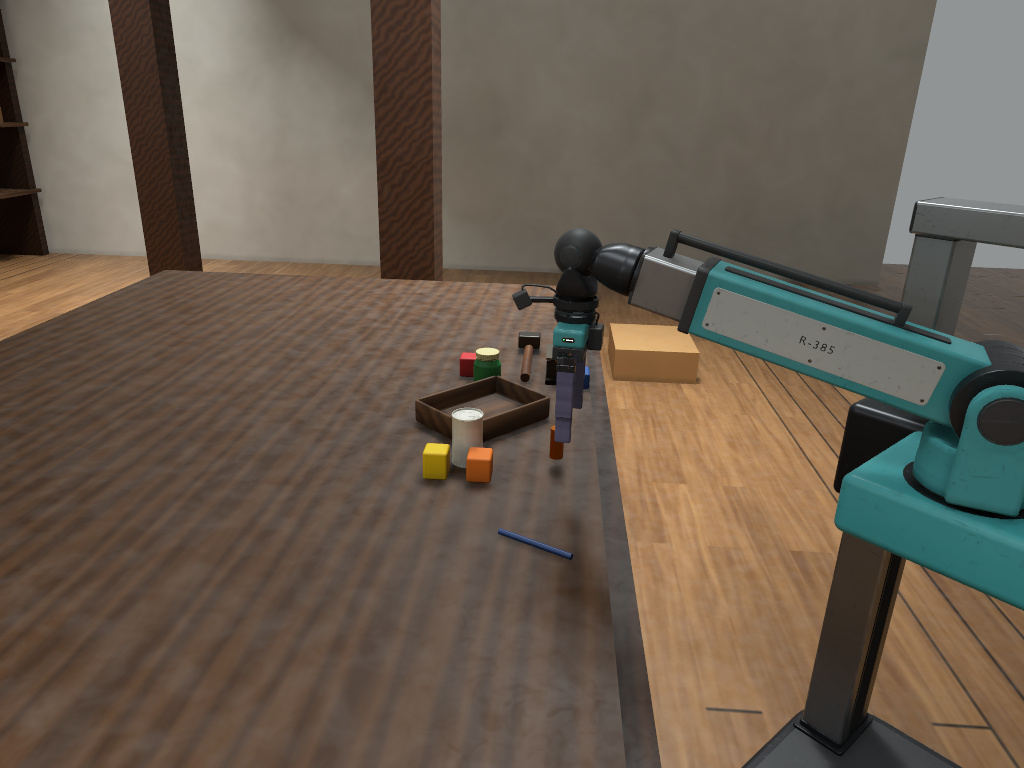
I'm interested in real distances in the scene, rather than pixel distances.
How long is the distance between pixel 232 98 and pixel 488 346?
17.157ft

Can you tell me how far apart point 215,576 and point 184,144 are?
4808 mm

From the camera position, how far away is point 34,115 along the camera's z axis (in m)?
6.364

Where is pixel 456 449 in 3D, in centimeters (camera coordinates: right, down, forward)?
(-10.4, 12.3, 139.7)

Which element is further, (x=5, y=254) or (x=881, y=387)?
(x=5, y=254)

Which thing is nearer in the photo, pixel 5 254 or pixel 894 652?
pixel 894 652

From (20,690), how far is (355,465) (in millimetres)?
640

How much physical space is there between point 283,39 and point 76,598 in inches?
236.77

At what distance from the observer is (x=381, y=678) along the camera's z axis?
0.893 metres

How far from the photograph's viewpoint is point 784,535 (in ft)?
8.714

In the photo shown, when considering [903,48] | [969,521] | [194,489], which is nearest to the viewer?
[969,521]

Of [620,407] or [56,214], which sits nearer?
[620,407]

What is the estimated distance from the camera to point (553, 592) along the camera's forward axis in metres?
1.058

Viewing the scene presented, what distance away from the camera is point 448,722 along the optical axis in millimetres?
833

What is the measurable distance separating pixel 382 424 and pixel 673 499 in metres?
1.619

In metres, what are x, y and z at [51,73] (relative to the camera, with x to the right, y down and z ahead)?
(-3.865, -2.606, 6.232)

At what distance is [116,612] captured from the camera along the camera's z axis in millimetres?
993

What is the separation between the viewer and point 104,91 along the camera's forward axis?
6.257m

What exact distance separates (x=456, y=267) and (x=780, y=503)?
430.7 centimetres

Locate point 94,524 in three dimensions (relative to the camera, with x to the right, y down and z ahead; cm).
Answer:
(-66.9, 22.5, 119.1)

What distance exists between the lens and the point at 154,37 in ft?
15.269

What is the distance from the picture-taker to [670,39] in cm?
584.4

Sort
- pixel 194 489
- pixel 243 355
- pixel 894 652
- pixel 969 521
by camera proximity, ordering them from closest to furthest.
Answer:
pixel 969 521
pixel 194 489
pixel 243 355
pixel 894 652
